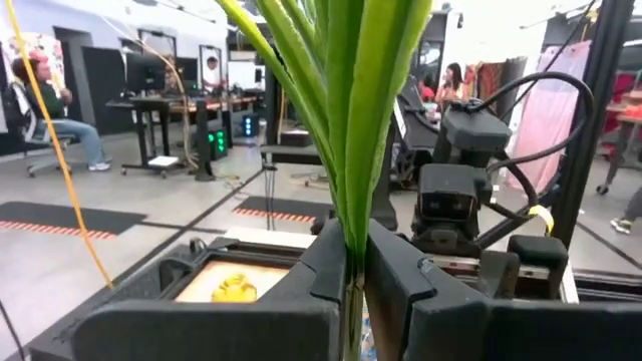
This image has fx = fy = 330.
[request] Point (347, 237) and point (48, 197): which is further from the camera?
[reply] point (48, 197)
[request] Camera distance of point (222, 89)? (in m)
[reply] ~5.27 metres
[request] Is it more than 3 metres from the camera to point (307, 147)?
[reply] no
